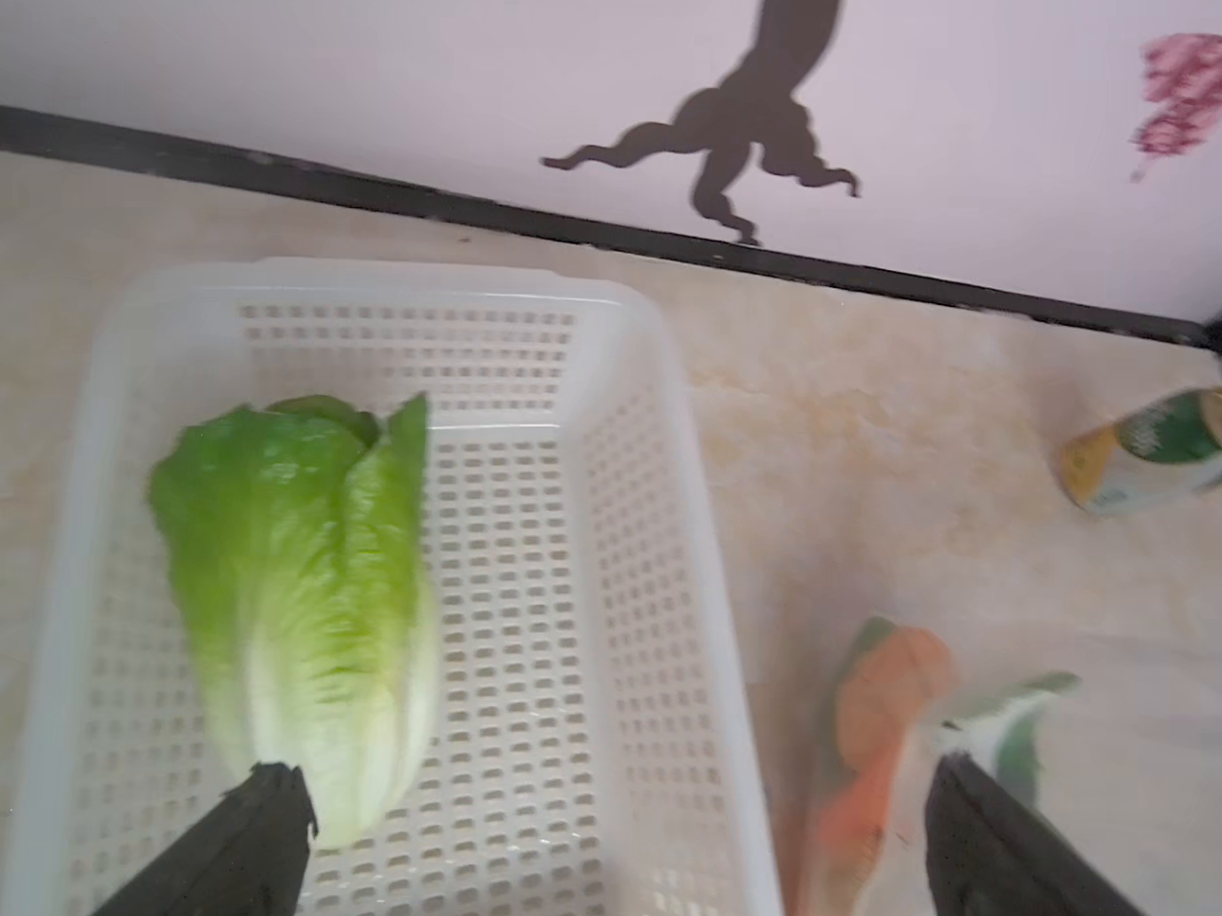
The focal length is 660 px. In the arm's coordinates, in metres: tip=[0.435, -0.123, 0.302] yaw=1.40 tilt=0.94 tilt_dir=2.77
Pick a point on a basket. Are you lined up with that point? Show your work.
Basket: at (556, 904)
Going straight down, the gripper lands at: (459, 774)
Gap right in the picture ≈ 0.054 m
Gap up in the picture ≈ -0.056 m
Picture right, in the arm's axes = (cos(yaw), sin(yaw)) = (cos(1.40), sin(1.40)) = (0.170, 0.985)
Picture up, in the arm's axes = (-sin(yaw), cos(yaw)) = (-0.985, 0.170)
Move = gap right × picture right + gap up × picture up = 0.054 × (0.170, 0.985) + (-0.056) × (-0.985, 0.170) = (0.064, 0.044) m
Target = tip + move = (0.435, -0.123) + (0.064, 0.044) = (0.499, -0.079) m
Length of the move = √(0.064² + 0.044²) = 0.078 m
Lined up (within 0.02 m)? 0.078 ≥ 0.02, so no
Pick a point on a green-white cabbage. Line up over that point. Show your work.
Green-white cabbage: at (285, 491)
Going straight down, the gripper lands at: (459, 774)
Gap right in the picture ≈ -0.085 m
Gap up in the picture ≈ 0.097 m
Picture right, in the arm's axes = (cos(yaw), sin(yaw)) = (cos(1.40), sin(1.40)) = (0.170, 0.985)
Picture up, in the arm's axes = (-sin(yaw), cos(yaw)) = (-0.985, 0.170)
Move = gap right × picture right + gap up × picture up = -0.085 × (0.170, 0.985) + 0.097 × (-0.985, 0.170) = (-0.110, -0.067) m
Target = tip + move = (0.435, -0.123) + (-0.110, -0.067) = (0.325, -0.190) m
Length of the move = √((-0.110)² + (-0.067)²) = 0.129 m
Lined up already (within 0.02 m)? 0.129 ≥ 0.02, so no
